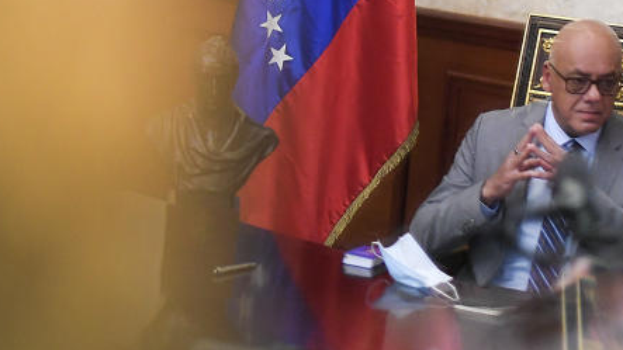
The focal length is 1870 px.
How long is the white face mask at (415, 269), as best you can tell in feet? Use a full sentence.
The longest measurement of the white face mask at (415, 269) is around 0.6 feet.
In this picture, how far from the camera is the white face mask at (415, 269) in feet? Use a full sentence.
Measured from the camera, the white face mask at (415, 269) is 10.6 feet away.
